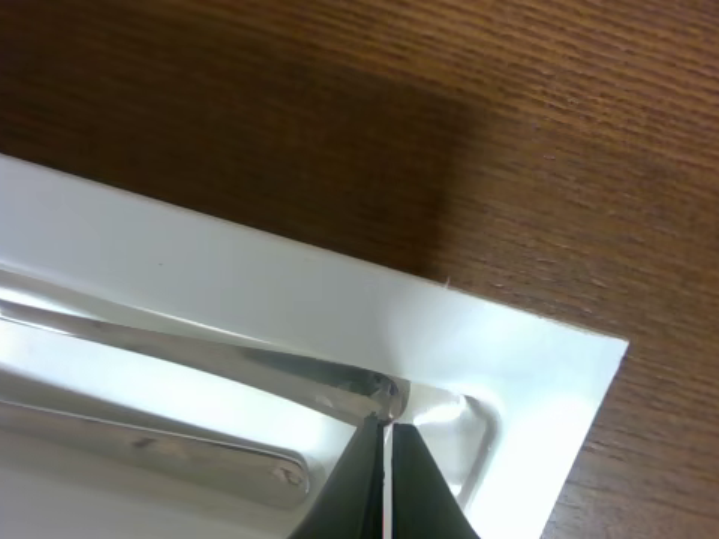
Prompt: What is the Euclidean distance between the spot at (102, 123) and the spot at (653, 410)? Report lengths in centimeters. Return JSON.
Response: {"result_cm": 18.2}

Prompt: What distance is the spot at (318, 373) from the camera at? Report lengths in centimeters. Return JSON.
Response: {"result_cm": 13.9}

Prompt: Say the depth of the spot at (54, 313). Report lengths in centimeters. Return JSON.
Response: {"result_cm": 13.9}

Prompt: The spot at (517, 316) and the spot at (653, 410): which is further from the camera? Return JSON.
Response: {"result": "spot at (653, 410)"}

